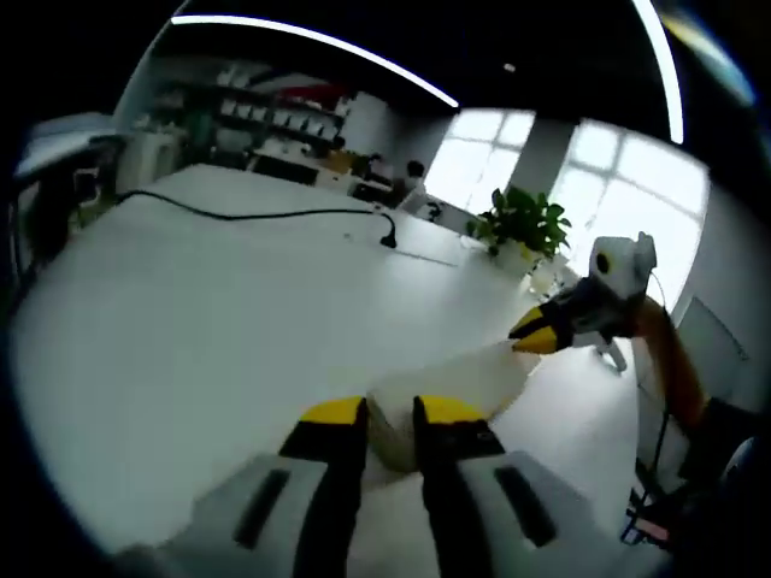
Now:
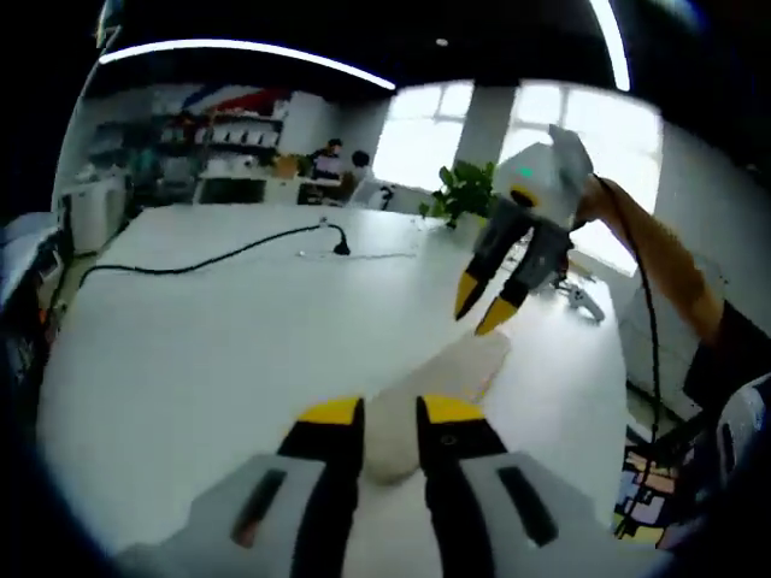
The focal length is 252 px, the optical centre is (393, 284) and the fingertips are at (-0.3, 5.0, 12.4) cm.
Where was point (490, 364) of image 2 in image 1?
[510, 385]
